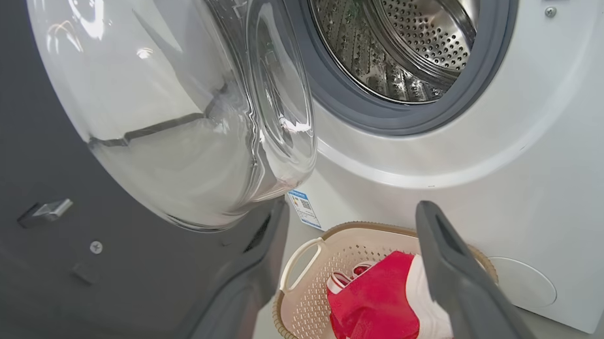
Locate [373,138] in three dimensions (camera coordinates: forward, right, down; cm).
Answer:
(49.0, 11.2, -4.9)

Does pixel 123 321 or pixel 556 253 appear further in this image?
pixel 556 253

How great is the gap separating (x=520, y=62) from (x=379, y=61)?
0.437m

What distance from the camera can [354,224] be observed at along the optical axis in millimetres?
571

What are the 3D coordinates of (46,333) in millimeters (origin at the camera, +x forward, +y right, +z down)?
(168, -124, 80)

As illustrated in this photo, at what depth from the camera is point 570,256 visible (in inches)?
13.88

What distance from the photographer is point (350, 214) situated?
24.61 inches

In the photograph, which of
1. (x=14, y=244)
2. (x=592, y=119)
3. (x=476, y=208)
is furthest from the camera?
(x=476, y=208)

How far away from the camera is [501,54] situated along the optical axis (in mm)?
297

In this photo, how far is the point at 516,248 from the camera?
0.399 meters

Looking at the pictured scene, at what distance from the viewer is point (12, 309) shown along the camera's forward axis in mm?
154

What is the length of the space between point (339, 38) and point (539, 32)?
447 millimetres

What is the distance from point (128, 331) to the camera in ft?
0.656

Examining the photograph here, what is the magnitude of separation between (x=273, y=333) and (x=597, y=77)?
61.4 centimetres

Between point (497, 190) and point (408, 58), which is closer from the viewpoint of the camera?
point (497, 190)

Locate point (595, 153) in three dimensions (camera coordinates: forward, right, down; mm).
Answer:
(271, 281, -15)

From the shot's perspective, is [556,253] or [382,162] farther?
[382,162]

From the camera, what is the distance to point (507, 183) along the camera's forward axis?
13.88 inches

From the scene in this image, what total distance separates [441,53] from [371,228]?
1.428ft

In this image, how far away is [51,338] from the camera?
0.558 feet

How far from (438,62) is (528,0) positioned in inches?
18.29

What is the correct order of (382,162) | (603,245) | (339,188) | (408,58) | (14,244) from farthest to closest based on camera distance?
(408,58), (339,188), (382,162), (603,245), (14,244)

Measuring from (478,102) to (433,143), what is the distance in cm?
9.0
